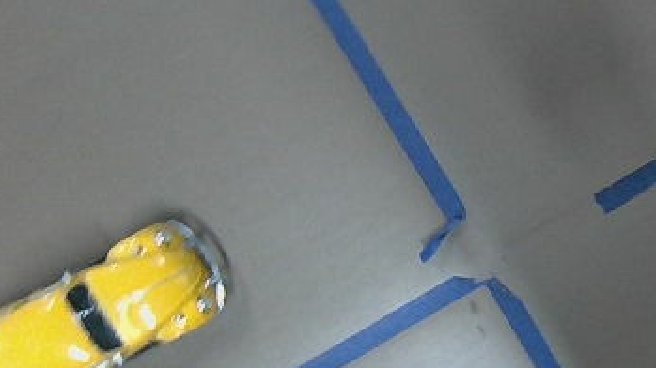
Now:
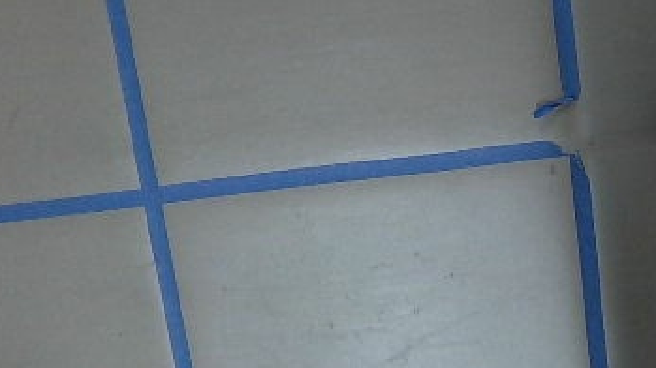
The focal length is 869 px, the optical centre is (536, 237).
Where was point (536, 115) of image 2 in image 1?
[427, 255]
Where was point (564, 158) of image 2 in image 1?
[481, 288]
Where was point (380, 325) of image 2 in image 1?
out of view
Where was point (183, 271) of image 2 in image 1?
out of view
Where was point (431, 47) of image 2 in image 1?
[275, 231]
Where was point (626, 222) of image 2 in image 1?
[584, 328]
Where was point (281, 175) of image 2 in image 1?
out of view
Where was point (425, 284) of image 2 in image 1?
out of view
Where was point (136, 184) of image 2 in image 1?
out of view
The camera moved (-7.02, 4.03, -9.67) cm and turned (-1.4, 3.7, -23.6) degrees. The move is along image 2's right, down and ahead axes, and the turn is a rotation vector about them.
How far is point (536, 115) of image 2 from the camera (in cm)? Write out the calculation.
Same point in image 1: (427, 255)
Lens distortion: small
With the camera's turn undone = (427, 255) rotated by (1.4, -3.7, 23.6) degrees = (377, 177)
Disparity in x = 377 − 536 = -159 px
Pixels from centre = 377 − 536 = -159 px
Depth = (focal length × move right − pixels from centre × move ahead) / disparity = (869 × (-7.02) − (-159) × (-9.67)) / (-159) = (-6100.38 − 1537.53) / (-159) = -7637.91 / (-159) = 48.0 cm
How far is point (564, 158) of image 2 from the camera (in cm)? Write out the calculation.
Same point in image 1: (481, 288)
Lens distortion: small
With the camera's turn undone = (481, 288) rotated by (1.4, -3.7, 23.6) degrees = (414, 230)
Disparity in x = 414 − 564 = -150 px
Pixels from centre = 414 − 536 = -122 px
Depth = (focal length × move right − pixels from centre × move ahead) / disparity = (869 × (-7.02) − (-122) × (-9.67)) / (-150) = (-6100.38 − 1179.74) / (-150) = -7280.12 / (-150) = 48.5 cm
